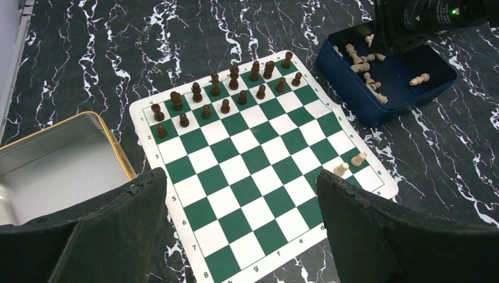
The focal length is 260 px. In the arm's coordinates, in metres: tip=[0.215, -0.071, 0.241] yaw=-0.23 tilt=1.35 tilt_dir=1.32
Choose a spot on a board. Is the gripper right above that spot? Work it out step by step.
Board: pixel (243, 161)
Going straight down, the gripper lands at: (228, 232)
Gap right in the image ≈ 0.020 m
Gap up in the image ≈ 0.105 m
Image right, in the arm's axes = (cos(yaw), sin(yaw)) = (cos(-0.23), sin(-0.23)) = (0.974, -0.228)
Image up, in the arm's axes = (-sin(yaw), cos(yaw)) = (0.228, 0.974)
Move = gap right × image right + gap up × image up = 0.020 × (0.974, -0.228) + 0.105 × (0.228, 0.974) = (0.043, 0.098) m
New position = tip + move = (0.215, -0.071) + (0.043, 0.098) = (0.258, 0.027) m
Length of the move = √(0.043² + 0.098²) = 0.107 m
Lined up (within 0.02 m)? 0.107 ≥ 0.02, so no
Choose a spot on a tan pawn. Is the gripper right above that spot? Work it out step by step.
Tan pawn: pixel (358, 159)
Going straight down, the gripper lands at: (228, 232)
Gap right in the image ≈ 0.202 m
Gap up in the image ≈ 0.110 m
Image right, in the arm's axes = (cos(yaw), sin(yaw)) = (cos(-0.23), sin(-0.23)) = (0.974, -0.228)
Image up, in the arm's axes = (-sin(yaw), cos(yaw)) = (0.228, 0.974)
Move = gap right × image right + gap up × image up = 0.202 × (0.974, -0.228) + 0.110 × (0.228, 0.974) = (0.222, 0.061) m
New position = tip + move = (0.215, -0.071) + (0.222, 0.061) = (0.437, -0.010) m
Length of the move = √(0.222² + 0.061²) = 0.230 m
Lined up (within 0.02 m)? 0.230 ≥ 0.02, so no
